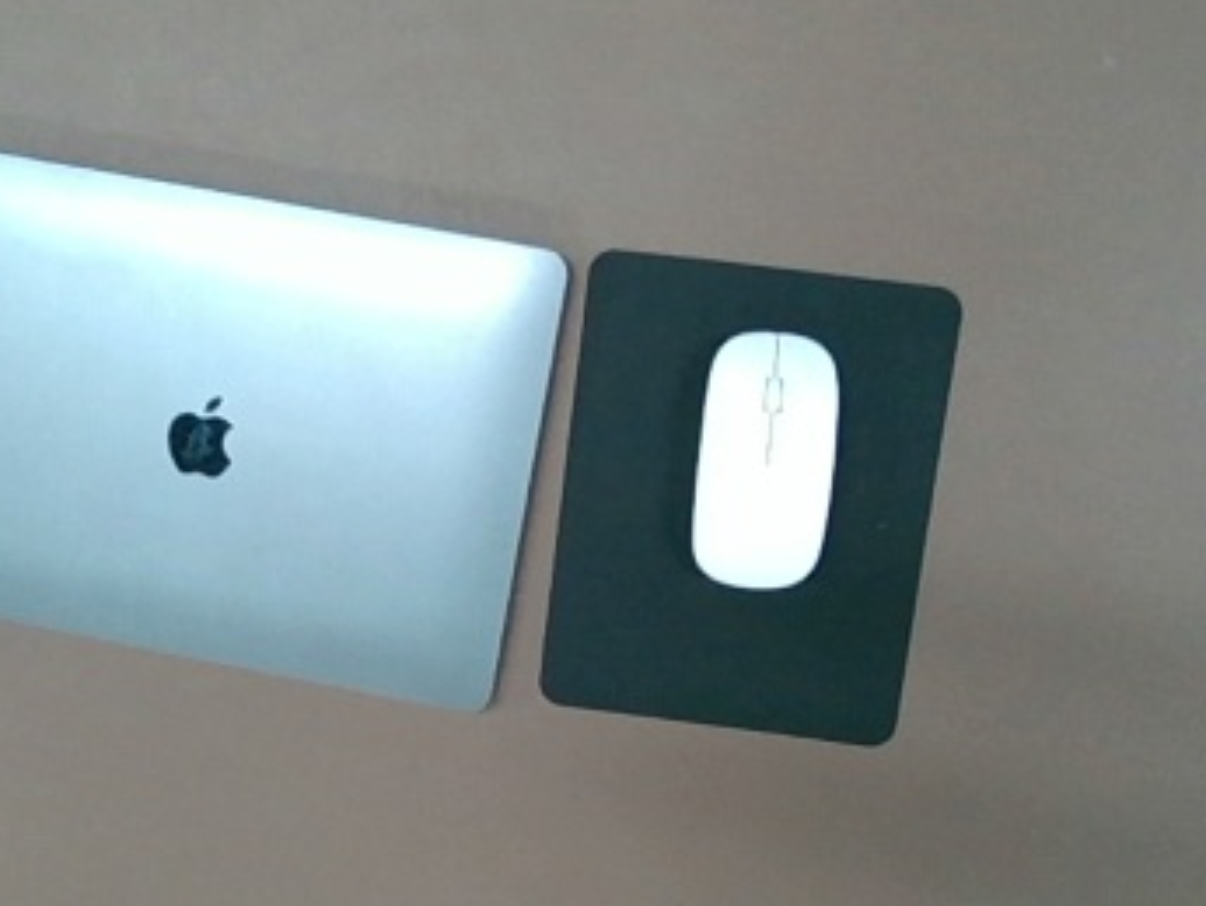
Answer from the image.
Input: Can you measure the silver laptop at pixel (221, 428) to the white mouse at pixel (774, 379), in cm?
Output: Somewhere around 24.7 cm.
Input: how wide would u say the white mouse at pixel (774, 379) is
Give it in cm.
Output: 5.8 cm, roughly.
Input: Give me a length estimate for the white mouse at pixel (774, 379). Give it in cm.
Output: It's 11.3 cm long.
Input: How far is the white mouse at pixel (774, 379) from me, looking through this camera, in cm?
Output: I'd estimate 58.4 cm.
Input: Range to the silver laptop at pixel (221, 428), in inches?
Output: I'd estimate 24.2 in.
